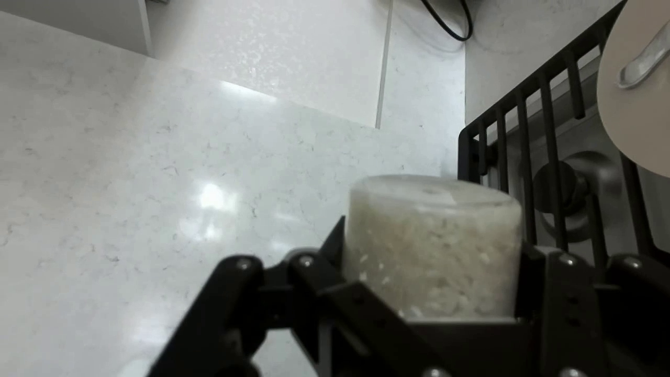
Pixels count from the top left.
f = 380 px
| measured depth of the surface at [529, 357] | 8.7 centimetres |
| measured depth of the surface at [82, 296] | 39.1 centimetres |
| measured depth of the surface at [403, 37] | 67.9 centimetres |
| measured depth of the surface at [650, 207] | 28.3 centimetres |
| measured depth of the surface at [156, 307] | 40.9 centimetres |
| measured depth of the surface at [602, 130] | 40.2 centimetres |
